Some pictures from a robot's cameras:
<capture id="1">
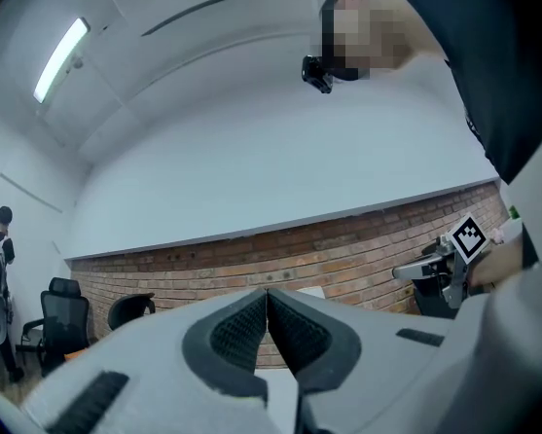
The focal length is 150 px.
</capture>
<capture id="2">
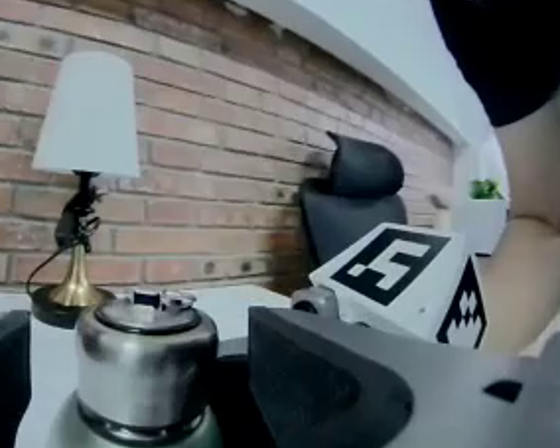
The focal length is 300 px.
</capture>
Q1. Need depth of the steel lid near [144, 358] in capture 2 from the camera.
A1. 8.8 cm.

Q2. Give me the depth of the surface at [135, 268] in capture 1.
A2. 85.9 cm.

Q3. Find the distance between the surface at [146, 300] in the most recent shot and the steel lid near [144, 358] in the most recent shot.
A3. 2.5 cm.

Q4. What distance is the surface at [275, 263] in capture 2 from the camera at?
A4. 83.9 cm.

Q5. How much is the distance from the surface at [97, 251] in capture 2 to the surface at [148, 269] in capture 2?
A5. 11.6 cm.

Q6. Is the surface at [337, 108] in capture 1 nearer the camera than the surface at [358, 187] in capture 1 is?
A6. No.

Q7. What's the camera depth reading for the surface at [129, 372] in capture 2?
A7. 8.6 cm.

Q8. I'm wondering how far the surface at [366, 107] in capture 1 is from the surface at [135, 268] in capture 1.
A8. 222.8 cm.

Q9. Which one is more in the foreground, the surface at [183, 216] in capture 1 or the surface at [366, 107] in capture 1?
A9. The surface at [183, 216] in capture 1.

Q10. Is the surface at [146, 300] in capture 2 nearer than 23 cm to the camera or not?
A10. Yes.

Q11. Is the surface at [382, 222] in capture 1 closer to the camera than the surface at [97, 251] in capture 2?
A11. No.

